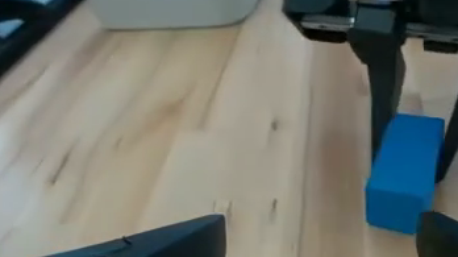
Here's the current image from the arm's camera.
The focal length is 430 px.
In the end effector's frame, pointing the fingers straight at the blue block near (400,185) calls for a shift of 48 millimetres right and 28 millimetres down.
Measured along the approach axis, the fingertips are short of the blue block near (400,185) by 94 millimetres.
